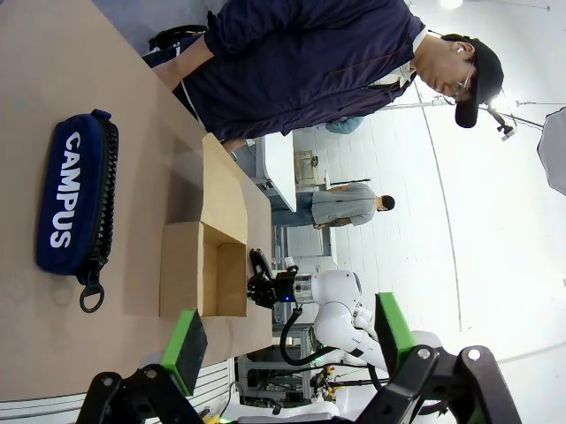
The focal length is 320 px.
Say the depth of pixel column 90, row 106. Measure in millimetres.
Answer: 417 mm
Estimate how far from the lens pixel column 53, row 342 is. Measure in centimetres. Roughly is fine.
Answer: 32 cm
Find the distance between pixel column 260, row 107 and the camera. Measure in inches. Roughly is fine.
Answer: 31 in
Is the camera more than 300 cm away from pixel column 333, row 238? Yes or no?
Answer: yes
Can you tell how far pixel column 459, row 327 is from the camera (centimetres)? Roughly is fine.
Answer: 350 cm
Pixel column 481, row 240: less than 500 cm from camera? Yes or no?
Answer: yes
